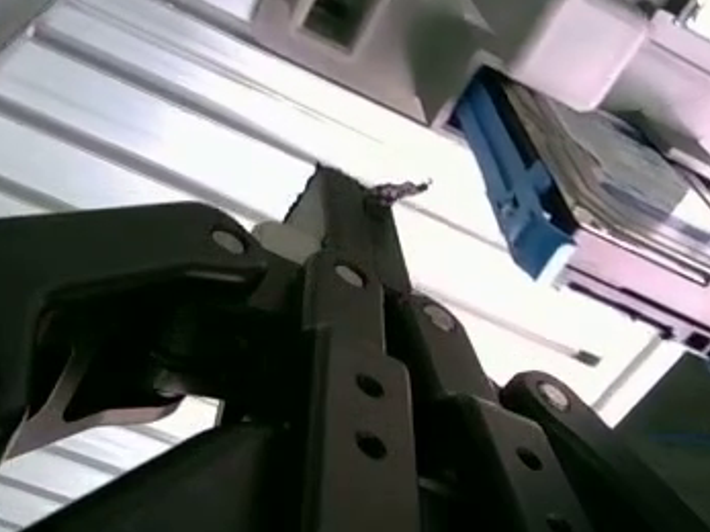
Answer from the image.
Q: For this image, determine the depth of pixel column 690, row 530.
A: 10.5 centimetres or so.
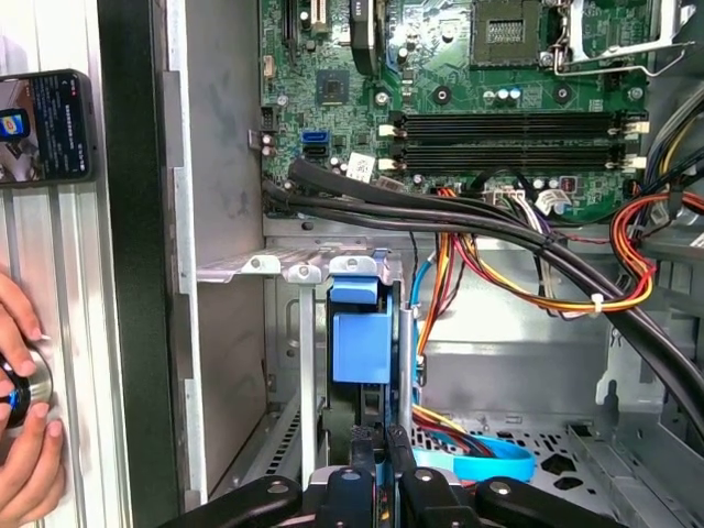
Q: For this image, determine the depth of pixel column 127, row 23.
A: 13.9 centimetres or so.
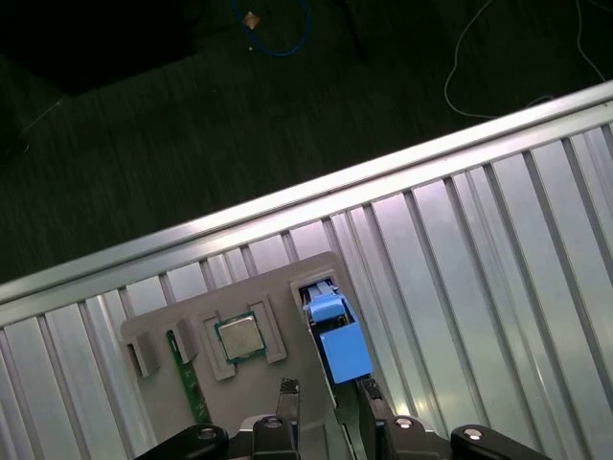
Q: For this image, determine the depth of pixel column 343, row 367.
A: 18.9 centimetres or so.
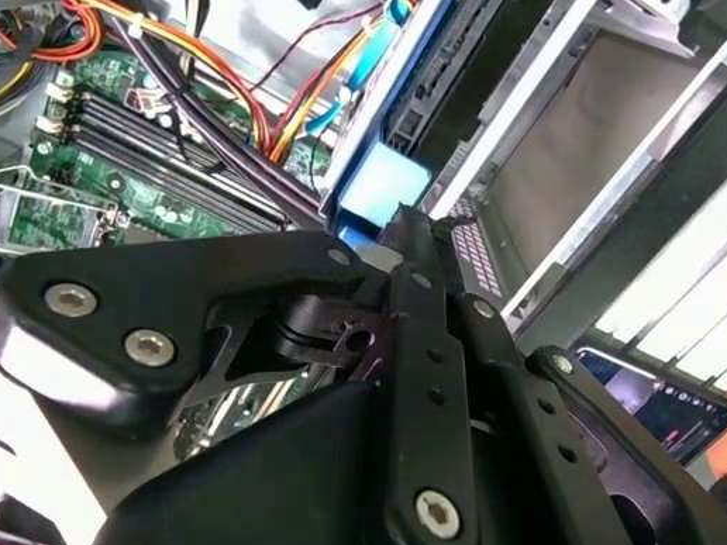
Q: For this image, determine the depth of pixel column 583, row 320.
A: 19.4 centimetres or so.
